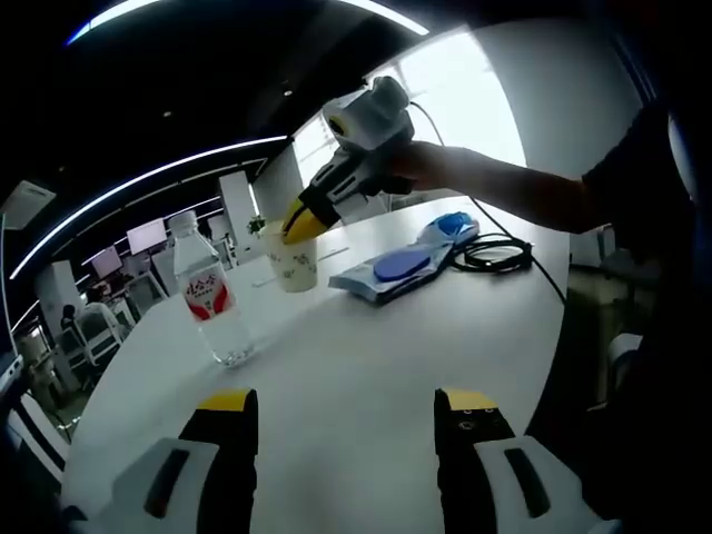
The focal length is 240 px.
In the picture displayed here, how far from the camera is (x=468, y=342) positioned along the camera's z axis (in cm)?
17.9

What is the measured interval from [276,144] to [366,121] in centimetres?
570.5

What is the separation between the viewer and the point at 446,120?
78.81 inches

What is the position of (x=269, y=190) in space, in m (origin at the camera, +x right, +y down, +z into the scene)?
(-2.181, -2.444, 5.685)

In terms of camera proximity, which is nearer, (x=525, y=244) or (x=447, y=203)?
(x=525, y=244)

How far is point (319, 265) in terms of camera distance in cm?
58.2

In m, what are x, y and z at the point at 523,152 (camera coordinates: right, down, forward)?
(1.620, -1.223, 1.523)

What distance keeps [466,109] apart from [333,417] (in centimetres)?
277.3

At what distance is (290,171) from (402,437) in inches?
216.80

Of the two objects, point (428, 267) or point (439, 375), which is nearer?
point (439, 375)

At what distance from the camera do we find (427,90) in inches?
76.50

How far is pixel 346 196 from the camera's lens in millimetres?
220

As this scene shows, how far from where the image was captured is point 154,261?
3.361 ft

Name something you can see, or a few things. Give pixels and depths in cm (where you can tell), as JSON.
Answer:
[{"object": "flat blue-and-white pack", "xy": [406, 267], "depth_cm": 35.0}, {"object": "water bottle", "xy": [210, 298]}, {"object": "white round table", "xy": [367, 378], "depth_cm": 17.6}, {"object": "coiled black cable", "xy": [495, 256]}]

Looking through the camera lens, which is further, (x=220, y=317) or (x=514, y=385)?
(x=220, y=317)

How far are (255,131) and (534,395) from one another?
16.092 ft

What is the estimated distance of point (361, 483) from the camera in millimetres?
93

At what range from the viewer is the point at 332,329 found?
26.5 cm
